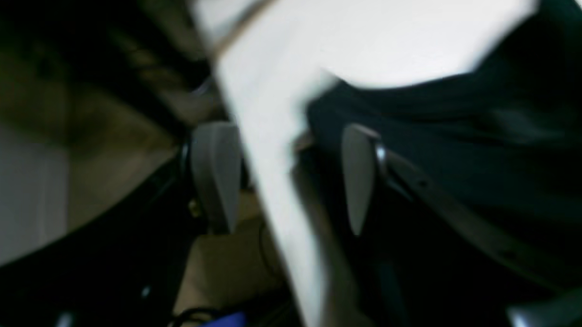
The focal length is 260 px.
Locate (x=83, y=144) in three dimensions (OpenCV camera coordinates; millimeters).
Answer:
(-1139, -102, 1427)

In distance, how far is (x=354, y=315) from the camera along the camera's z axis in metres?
0.17

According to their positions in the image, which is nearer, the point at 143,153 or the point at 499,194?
the point at 499,194

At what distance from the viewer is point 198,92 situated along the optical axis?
1.21 m

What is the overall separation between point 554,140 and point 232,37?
0.28 m

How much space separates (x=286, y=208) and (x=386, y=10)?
0.641 ft

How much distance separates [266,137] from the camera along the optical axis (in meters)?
0.22

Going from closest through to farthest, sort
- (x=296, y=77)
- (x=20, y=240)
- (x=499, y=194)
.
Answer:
(x=499, y=194) < (x=296, y=77) < (x=20, y=240)

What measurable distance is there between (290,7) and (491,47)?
0.586 feet

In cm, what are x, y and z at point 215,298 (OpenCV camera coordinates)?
(-27.0, 48.1, 93.2)

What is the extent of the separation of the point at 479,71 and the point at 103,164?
1.59 m

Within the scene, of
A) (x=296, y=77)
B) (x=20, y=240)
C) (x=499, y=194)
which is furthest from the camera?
(x=20, y=240)

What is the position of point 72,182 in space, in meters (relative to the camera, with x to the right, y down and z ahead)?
(-1.155, 0.099, 1.370)

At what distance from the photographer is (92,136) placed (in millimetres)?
1426

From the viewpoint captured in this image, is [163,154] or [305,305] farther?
[163,154]

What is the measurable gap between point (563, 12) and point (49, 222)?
1.89 m

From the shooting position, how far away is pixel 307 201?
19.7cm

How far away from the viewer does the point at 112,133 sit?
139.2cm

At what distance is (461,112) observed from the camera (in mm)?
187

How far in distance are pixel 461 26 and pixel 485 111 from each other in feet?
0.26

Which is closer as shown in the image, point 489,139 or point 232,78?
point 489,139

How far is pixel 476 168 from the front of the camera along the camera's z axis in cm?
17.7

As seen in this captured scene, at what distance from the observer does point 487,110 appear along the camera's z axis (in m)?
0.18
